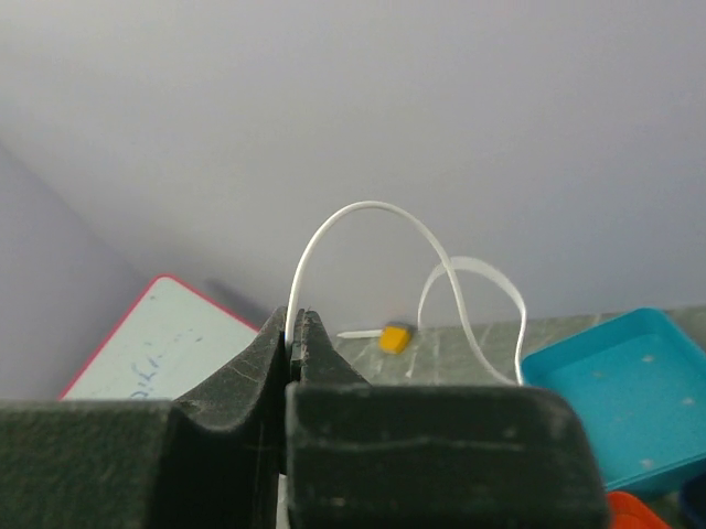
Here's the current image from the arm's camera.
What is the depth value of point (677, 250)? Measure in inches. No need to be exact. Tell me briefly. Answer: 24 inches from the camera.
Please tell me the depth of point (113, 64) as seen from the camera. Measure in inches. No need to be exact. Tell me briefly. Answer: Depth: 24 inches.
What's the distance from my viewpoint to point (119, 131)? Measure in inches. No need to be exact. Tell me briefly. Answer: Maybe 27 inches.
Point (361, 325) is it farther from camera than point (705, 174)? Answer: Yes.
